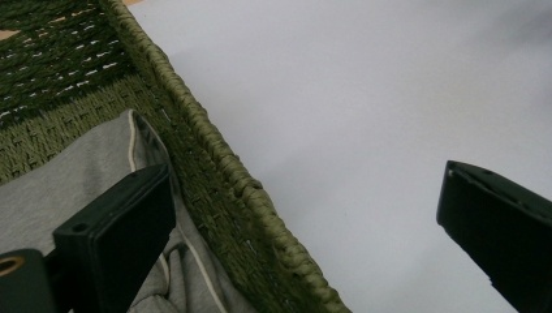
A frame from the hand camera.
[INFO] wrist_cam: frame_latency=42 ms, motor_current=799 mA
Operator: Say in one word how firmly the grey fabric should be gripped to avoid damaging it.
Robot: Gently
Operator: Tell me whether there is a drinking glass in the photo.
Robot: No, there isn't.
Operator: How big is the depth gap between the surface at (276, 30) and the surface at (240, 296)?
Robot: The surface at (276, 30) is 16.5 cm farther back.
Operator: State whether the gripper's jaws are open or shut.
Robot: The gripper's jaws are open.
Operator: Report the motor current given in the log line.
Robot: The motor current is 799 mA.
